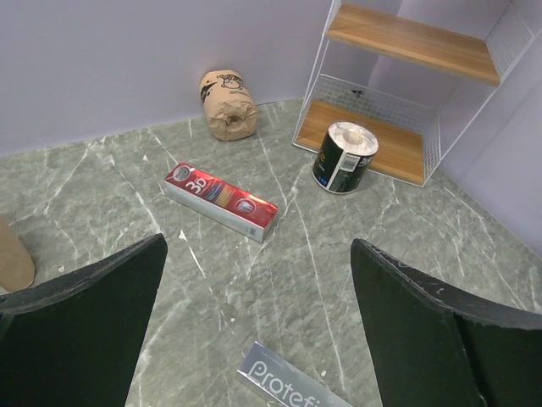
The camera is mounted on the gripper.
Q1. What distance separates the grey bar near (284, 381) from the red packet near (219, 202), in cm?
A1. 28.6cm

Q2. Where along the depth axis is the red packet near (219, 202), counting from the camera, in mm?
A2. 551mm.

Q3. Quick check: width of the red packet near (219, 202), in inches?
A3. Just about 2.6in.

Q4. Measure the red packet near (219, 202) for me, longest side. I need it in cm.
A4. Around 19.9cm, longest side.

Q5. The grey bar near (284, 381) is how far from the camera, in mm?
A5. The depth is 392mm.

